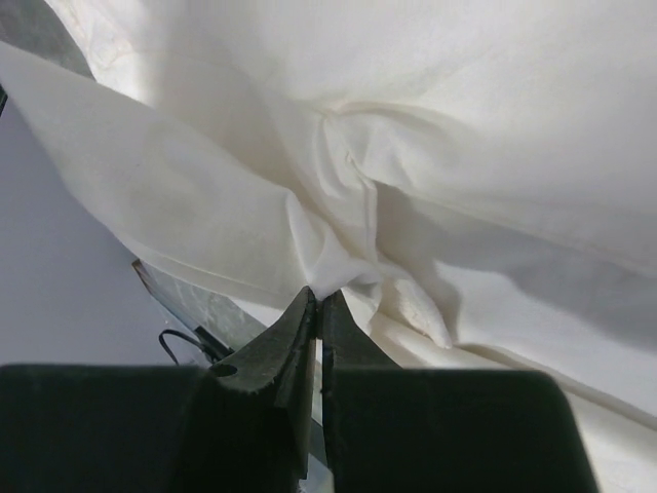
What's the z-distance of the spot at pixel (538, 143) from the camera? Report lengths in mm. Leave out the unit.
103
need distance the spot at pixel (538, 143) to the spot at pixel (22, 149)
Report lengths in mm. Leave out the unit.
626
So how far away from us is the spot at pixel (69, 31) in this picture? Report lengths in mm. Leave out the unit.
272
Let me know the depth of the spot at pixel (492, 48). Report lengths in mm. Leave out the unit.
97
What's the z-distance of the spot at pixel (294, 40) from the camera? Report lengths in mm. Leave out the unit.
140
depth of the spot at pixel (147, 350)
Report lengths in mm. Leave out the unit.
788
